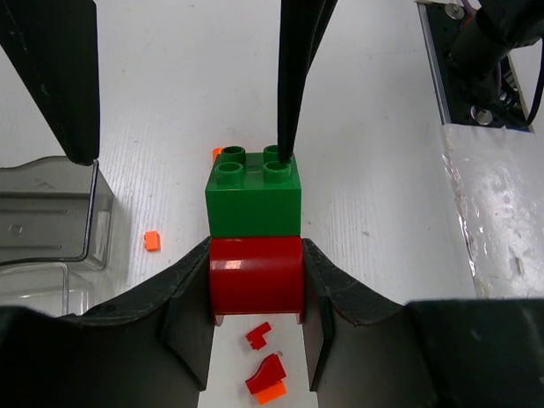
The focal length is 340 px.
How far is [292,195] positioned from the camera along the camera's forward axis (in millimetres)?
113

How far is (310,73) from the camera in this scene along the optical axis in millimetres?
410

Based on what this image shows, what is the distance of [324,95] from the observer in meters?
0.402

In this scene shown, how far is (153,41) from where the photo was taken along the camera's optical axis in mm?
385

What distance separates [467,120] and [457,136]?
0.030 metres

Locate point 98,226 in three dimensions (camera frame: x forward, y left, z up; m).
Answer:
(0.271, 0.137, -0.018)

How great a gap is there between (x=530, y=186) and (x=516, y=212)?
44mm

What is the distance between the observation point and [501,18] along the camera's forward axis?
1.176 ft

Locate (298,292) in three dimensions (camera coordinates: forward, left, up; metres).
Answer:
(0.114, -0.009, -0.029)

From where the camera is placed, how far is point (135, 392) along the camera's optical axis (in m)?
0.063

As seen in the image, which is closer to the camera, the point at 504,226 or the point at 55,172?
the point at 55,172

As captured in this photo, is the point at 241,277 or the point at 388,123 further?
the point at 388,123

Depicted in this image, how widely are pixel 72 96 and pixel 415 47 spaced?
0.463 meters

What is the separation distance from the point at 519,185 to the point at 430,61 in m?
0.193

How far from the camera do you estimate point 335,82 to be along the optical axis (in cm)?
41.2

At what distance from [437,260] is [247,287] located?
0.301 meters

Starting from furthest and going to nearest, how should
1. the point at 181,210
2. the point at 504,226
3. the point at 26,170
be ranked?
the point at 504,226 → the point at 181,210 → the point at 26,170

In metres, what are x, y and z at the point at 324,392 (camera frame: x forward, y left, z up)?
(0.071, -0.011, -0.040)

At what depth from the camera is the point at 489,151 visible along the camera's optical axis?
41.3 cm

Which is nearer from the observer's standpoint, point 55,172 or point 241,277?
point 241,277

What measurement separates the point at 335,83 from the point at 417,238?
20.2 centimetres

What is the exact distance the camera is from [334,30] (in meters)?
0.441

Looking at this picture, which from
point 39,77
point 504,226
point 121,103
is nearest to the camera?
point 39,77
